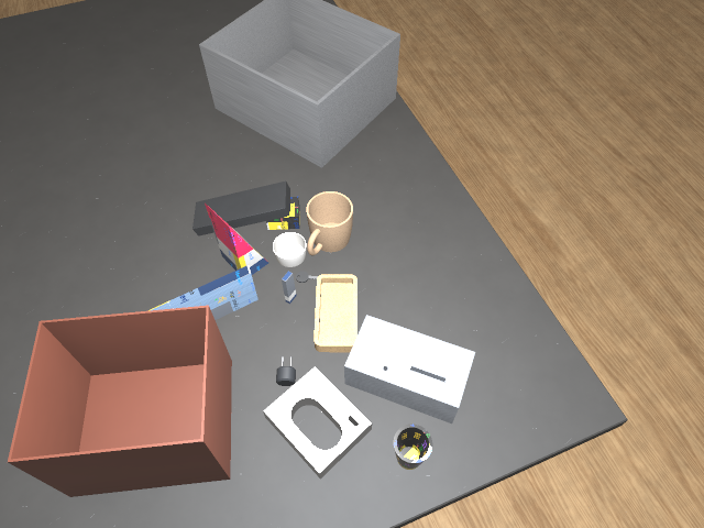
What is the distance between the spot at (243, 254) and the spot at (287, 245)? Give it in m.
0.11
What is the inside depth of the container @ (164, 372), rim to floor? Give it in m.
0.17
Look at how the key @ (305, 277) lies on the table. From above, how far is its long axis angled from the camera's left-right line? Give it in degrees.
14
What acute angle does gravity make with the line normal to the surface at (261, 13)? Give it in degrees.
89
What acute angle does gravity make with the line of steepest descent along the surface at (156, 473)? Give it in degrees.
0
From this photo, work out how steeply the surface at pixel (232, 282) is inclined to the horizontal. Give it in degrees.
90
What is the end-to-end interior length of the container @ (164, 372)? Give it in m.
0.21
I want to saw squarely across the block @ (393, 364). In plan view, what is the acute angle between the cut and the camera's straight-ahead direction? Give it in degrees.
22
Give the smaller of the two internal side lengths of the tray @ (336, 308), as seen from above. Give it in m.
0.05
